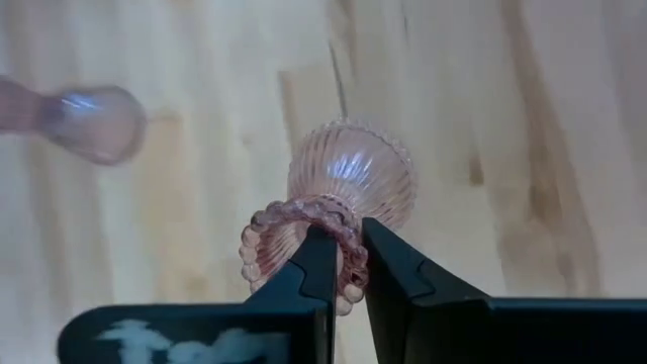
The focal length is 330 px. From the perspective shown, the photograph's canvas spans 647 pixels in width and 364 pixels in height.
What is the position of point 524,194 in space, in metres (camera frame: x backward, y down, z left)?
(-0.217, 0.011, -0.135)

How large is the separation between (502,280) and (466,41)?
0.164m

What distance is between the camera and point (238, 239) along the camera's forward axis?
25.8 cm

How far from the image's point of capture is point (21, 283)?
0.992 ft

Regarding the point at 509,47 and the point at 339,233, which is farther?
the point at 509,47

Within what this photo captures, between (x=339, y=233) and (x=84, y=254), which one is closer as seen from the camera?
(x=339, y=233)

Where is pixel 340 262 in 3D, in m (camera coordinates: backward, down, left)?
(-0.095, 0.024, -0.005)

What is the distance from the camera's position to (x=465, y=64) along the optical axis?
224mm

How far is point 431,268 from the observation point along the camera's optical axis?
72 millimetres

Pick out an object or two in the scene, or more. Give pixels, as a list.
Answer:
- pink glass candle stick holder [348, 192]

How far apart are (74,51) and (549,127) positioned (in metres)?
0.386

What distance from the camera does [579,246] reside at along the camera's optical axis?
0.211 metres

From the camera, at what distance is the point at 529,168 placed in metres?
0.217

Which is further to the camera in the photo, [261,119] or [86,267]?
[86,267]

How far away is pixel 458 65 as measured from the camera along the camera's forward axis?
0.738ft

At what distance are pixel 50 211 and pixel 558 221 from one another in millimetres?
411

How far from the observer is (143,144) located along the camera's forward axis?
0.902ft

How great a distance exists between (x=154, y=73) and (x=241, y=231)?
5.94 inches
